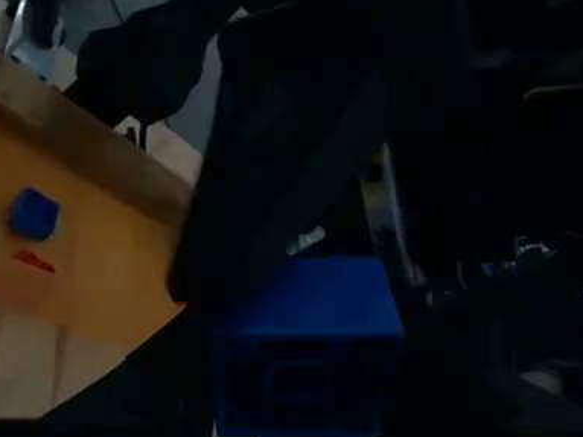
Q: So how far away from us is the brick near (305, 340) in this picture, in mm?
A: roughly 79 mm
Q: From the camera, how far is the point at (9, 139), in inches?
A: roughly 17 in
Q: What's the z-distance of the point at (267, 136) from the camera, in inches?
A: roughly 4 in
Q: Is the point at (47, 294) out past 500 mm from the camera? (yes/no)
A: no
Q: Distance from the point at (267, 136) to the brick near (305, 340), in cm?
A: roughly 4 cm
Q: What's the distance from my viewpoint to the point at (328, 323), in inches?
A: roughly 3 in
